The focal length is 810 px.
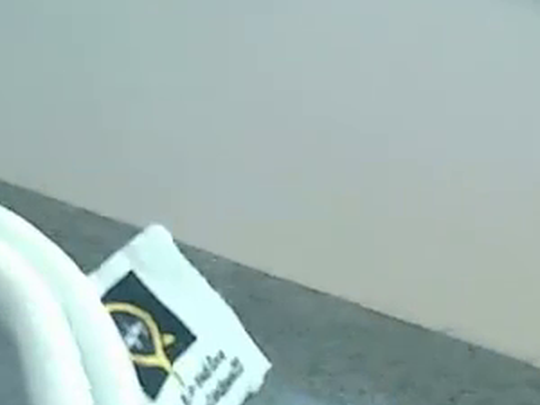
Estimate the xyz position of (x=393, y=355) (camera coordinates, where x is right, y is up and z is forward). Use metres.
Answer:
(0.072, -0.089, 0.473)

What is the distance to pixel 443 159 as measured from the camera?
506 mm

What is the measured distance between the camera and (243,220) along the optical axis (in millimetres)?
532

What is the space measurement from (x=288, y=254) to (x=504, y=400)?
161 mm

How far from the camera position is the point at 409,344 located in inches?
19.33

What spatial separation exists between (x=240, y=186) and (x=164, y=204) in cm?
5.2

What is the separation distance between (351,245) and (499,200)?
0.308 feet

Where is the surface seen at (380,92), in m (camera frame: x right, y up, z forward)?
(0.065, 0.064, 0.492)

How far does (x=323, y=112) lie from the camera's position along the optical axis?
0.50 metres

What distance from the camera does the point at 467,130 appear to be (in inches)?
19.59

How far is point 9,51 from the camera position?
49.0 centimetres

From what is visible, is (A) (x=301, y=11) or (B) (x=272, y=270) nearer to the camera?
(A) (x=301, y=11)

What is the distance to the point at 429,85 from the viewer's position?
19.22 inches

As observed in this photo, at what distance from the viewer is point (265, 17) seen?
480 mm

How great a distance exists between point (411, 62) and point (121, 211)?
8.05 inches

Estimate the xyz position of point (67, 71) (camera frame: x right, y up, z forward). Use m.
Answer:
(-0.123, 0.080, 0.495)

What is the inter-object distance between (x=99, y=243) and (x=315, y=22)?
0.595 ft

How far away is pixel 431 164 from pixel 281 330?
0.460 feet

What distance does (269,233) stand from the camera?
21.04 inches
